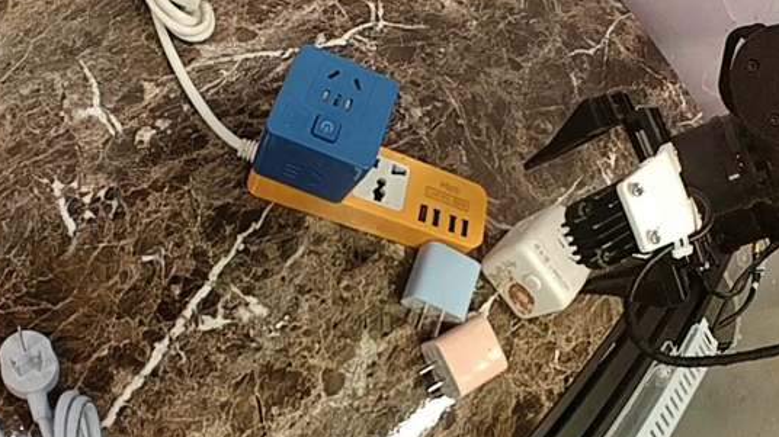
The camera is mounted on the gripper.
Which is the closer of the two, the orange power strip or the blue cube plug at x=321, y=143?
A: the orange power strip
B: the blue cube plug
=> B: the blue cube plug
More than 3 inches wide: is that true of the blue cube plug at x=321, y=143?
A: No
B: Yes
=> A: No
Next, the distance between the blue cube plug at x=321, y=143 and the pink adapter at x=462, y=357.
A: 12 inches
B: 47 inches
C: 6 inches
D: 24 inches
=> C: 6 inches
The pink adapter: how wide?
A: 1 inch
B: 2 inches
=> B: 2 inches
